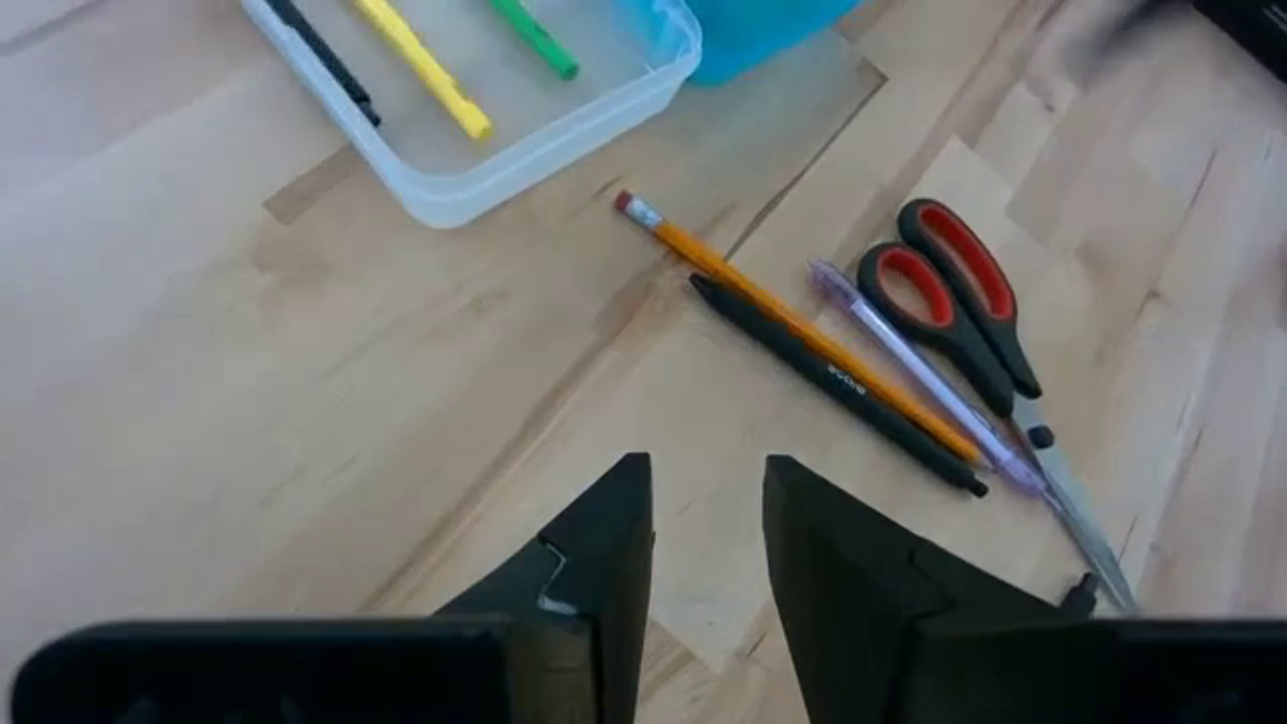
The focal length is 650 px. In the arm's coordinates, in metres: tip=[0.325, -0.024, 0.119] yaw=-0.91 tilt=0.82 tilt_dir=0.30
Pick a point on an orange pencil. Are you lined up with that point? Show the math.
Orange pencil: pixel (809, 334)
Going straight down, the gripper lands at: (551, 562)
Offset right in the picture ≈ 0.099 m
Offset up in the picture ≈ 0.092 m
Picture right, in the arm's axes = (cos(yaw), sin(yaw)) = (cos(-0.91), sin(-0.91)) = (0.614, -0.790)
Picture up, in the arm's axes = (-sin(yaw), cos(yaw)) = (0.790, 0.614)
Move = offset right × picture right + offset up × picture up = 0.099 × (0.614, -0.790) + 0.092 × (0.790, 0.614) = (0.133, -0.022) m
New position = tip + move = (0.325, -0.024) + (0.133, -0.022) = (0.458, -0.046) m
Length of the move = √(0.133² + (-0.022)²) = 0.135 m
Lined up (within 0.02 m)? 0.135 ≥ 0.02, so no
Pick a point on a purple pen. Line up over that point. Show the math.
Purple pen: pixel (926, 377)
Going straight down, the gripper lands at: (551, 562)
Offset right in the picture ≈ 0.153 m
Offset up in the picture ≈ 0.080 m
Picture right, in the arm's axes = (cos(yaw), sin(yaw)) = (cos(-0.91), sin(-0.91)) = (0.614, -0.790)
Picture up, in the arm's axes = (-sin(yaw), cos(yaw)) = (0.790, 0.614)
Move = offset right × picture right + offset up × picture up = 0.153 × (0.614, -0.790) + 0.080 × (0.790, 0.614) = (0.157, -0.072) m
New position = tip + move = (0.325, -0.024) + (0.157, -0.072) = (0.482, -0.096) m
Length of the move = √(0.157² + (-0.072)²) = 0.173 m
Lined up before moving (within 0.02 m)? 0.173 ≥ 0.02, so no
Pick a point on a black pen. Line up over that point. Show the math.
Black pen: pixel (835, 383)
Going straight down, the gripper lands at: (551, 562)
Offset right in the picture ≈ 0.109 m
Offset up in the picture ≈ 0.072 m
Picture right, in the arm's axes = (cos(yaw), sin(yaw)) = (cos(-0.91), sin(-0.91)) = (0.614, -0.790)
Picture up, in the arm's axes = (-sin(yaw), cos(yaw)) = (0.790, 0.614)
Move = offset right × picture right + offset up × picture up = 0.109 × (0.614, -0.790) + 0.072 × (0.790, 0.614) = (0.124, -0.042) m
New position = tip + move = (0.325, -0.024) + (0.124, -0.042) = (0.449, -0.066) m
Length of the move = √(0.124² + (-0.042)²) = 0.131 m
Lined up before moving (within 0.02 m)? 0.131 ≥ 0.02, so no
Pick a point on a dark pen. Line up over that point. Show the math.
Dark pen: pixel (332, 61)
Going straight down, the gripper lands at: (551, 562)
Offset right in the picture ≈ -0.097 m
Offset up in the picture ≈ 0.179 m
Picture right, in the arm's axes = (cos(yaw), sin(yaw)) = (cos(-0.91), sin(-0.91)) = (0.614, -0.790)
Picture up, in the arm's axes = (-sin(yaw), cos(yaw)) = (0.790, 0.614)
Move = offset right × picture right + offset up × picture up = -0.097 × (0.614, -0.790) + 0.179 × (0.790, 0.614) = (0.082, 0.187) m
New position = tip + move = (0.325, -0.024) + (0.082, 0.187) = (0.407, 0.163) m
Length of the move = √(0.082² + 0.187²) = 0.204 m
Lined up before moving (within 0.02 m)? 0.204 ≥ 0.02, so no
